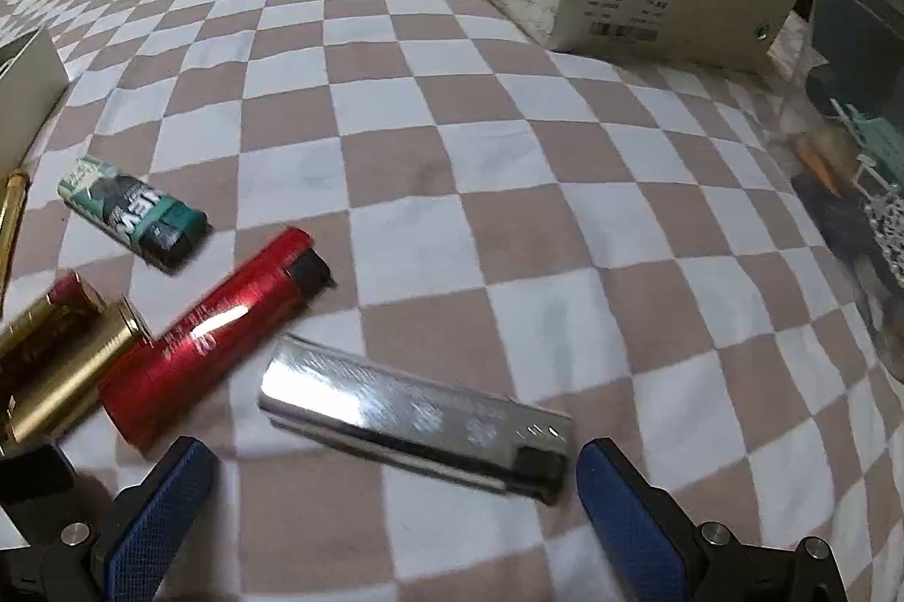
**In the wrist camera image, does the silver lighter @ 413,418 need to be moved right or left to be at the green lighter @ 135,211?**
left

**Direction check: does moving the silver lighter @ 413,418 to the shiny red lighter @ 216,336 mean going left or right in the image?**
left

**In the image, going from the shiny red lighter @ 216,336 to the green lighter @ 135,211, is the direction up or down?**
up

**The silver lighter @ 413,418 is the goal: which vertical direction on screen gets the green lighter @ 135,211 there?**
down

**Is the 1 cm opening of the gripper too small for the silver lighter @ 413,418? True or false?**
True

